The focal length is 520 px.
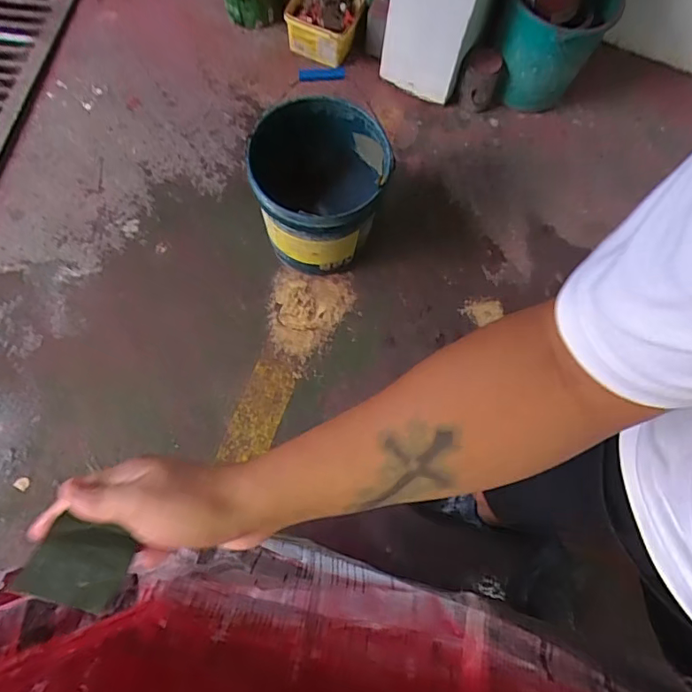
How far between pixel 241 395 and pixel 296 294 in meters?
0.310

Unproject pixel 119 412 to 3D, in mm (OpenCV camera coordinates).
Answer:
(-555, 163, 1278)

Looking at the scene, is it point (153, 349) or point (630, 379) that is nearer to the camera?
point (630, 379)

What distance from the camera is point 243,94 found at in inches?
69.19

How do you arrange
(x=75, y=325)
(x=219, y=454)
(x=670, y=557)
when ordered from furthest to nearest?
(x=75, y=325) > (x=219, y=454) > (x=670, y=557)

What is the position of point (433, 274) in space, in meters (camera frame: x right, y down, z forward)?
(0.236, -0.193, 1.415)

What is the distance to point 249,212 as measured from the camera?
58.12 inches

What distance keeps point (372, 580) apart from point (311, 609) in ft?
0.242

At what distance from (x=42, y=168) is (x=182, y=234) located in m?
0.511

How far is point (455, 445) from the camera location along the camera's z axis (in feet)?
1.081

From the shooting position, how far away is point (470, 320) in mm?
1387

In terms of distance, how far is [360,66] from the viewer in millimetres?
1783

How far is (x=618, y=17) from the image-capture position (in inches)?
57.41

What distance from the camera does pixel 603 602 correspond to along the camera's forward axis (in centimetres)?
113.8

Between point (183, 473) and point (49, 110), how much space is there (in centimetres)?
177.9

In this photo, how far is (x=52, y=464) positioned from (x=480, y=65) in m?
1.613

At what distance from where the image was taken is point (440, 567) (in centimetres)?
118.4

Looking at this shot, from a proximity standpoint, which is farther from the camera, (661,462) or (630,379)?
(661,462)

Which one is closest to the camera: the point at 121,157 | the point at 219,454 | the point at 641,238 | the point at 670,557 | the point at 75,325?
the point at 641,238

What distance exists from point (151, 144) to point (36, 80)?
1.566ft

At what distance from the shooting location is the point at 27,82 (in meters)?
1.715

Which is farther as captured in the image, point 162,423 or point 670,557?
point 162,423

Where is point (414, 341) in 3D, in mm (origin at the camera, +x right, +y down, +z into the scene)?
(180, -13, 1375)
